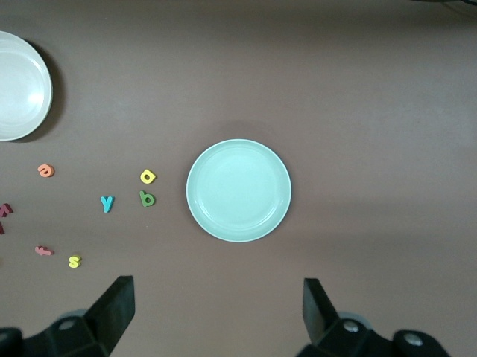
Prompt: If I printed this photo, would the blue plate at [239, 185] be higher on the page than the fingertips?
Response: yes

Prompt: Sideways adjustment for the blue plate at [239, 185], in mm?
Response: right by 13 mm

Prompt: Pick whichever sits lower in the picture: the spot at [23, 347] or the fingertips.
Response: the spot at [23, 347]

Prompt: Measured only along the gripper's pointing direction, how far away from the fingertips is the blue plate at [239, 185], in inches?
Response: around 15.9 in

